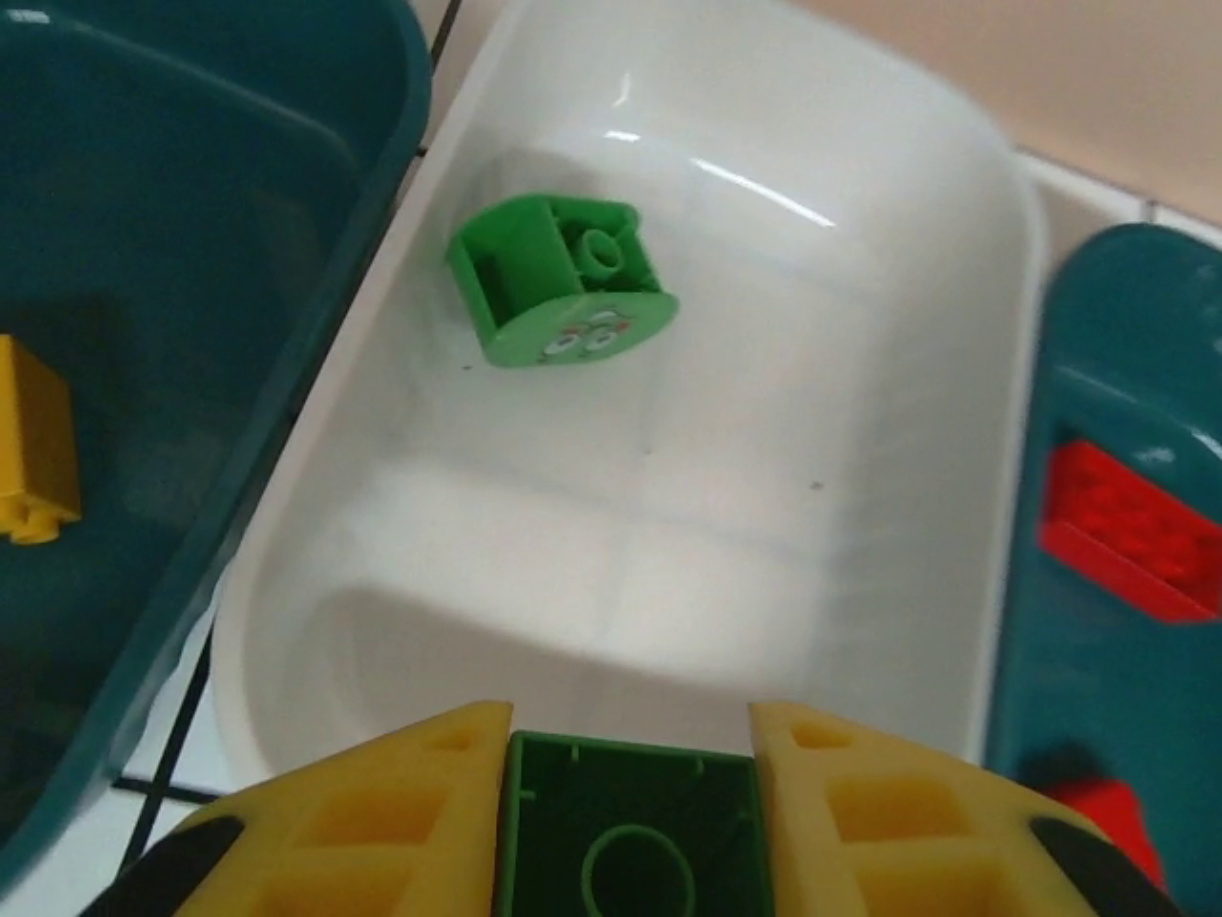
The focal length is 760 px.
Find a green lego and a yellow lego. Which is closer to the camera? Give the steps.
Green lego: at (634, 849), depth ~ 7.7 cm
Yellow lego: at (35, 446), depth ~ 17.3 cm
Comparison: 7.7 < 17.3
Closer to the camera: green lego
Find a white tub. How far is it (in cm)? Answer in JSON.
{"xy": [860, 440], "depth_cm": 25.1}
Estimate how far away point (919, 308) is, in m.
0.251
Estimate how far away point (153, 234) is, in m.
0.217
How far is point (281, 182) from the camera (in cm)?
22.9
